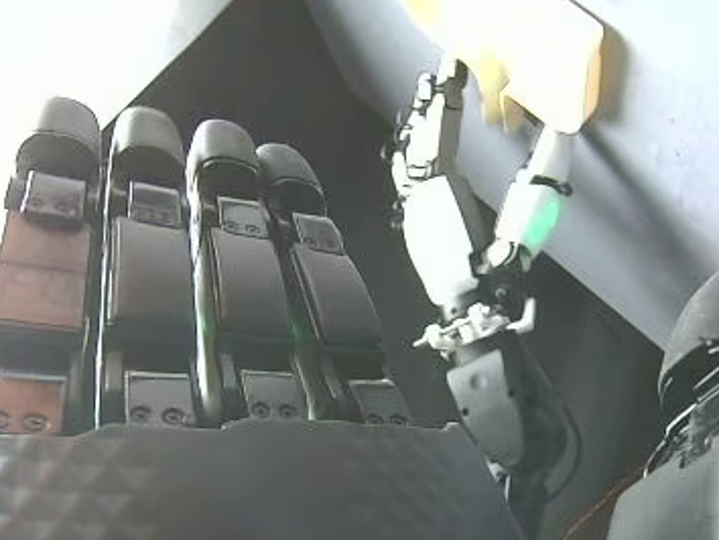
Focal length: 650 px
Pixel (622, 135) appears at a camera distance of 49.0 centimetres.
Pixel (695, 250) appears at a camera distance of 54.1 centimetres.
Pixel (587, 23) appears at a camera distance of 41.2 centimetres.
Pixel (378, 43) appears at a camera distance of 73.7 centimetres.
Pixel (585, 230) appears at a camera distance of 70.1 centimetres.
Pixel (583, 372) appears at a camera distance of 89.1 centimetres.
